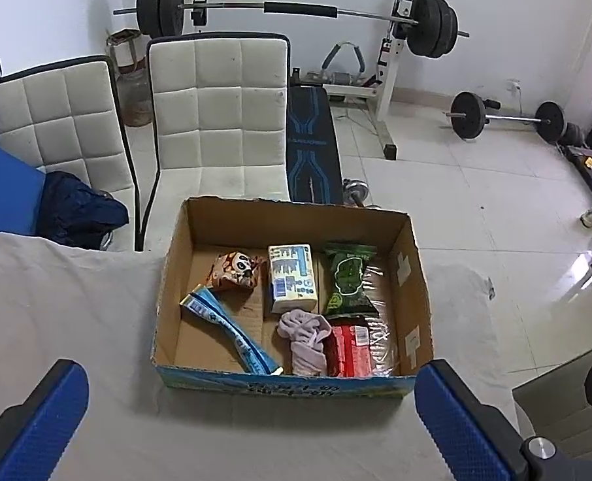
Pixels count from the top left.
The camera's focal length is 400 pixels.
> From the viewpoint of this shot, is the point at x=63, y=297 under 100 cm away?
yep
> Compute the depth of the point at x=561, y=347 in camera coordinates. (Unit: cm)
137.2
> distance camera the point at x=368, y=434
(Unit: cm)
46.7
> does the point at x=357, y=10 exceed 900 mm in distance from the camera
yep
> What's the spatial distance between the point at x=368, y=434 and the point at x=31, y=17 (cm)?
141.3
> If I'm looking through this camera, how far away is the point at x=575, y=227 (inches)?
72.6
